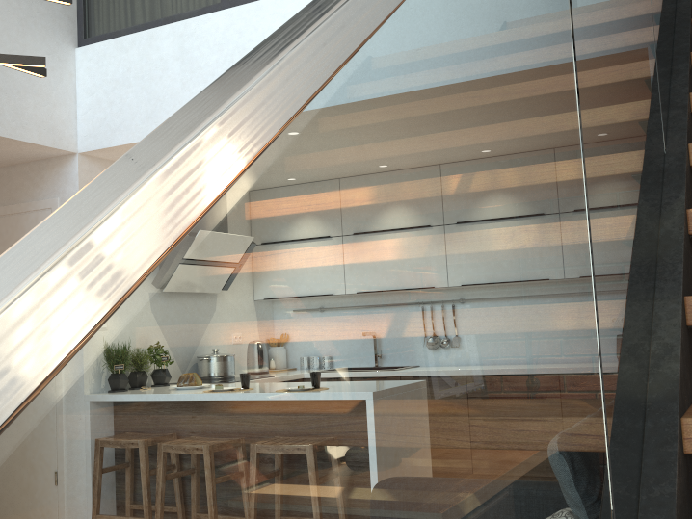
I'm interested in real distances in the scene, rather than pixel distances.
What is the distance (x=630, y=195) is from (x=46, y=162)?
4.91 m

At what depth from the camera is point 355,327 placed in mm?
389

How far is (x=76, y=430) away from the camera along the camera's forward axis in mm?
225

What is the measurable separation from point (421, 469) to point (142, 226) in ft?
0.83

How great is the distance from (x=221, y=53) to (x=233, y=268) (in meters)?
4.90

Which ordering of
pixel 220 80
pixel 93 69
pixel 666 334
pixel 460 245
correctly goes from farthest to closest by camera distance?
pixel 93 69 → pixel 666 334 → pixel 460 245 → pixel 220 80

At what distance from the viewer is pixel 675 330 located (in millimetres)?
1384

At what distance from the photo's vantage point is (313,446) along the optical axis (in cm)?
34

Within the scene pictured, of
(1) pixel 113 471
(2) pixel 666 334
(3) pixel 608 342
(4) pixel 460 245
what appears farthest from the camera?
(2) pixel 666 334

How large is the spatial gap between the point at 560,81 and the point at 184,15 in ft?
15.2

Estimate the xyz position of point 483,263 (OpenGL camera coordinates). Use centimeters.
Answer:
(9, 0, -58)

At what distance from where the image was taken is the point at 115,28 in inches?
214

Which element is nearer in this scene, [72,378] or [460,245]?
[72,378]

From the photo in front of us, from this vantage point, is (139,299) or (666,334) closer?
(139,299)

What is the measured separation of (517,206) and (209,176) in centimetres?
44

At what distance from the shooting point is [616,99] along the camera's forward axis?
1270mm

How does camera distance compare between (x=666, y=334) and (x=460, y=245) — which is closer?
(x=460, y=245)

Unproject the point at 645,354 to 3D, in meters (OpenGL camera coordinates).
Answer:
(0.45, -0.14, -1.30)

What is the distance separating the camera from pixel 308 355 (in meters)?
0.35

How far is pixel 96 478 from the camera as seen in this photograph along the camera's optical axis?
23cm

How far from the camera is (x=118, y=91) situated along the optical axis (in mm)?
5328

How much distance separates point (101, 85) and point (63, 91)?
0.82 ft

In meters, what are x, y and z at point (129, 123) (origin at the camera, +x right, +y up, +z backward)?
(-1.35, 0.85, -5.27)
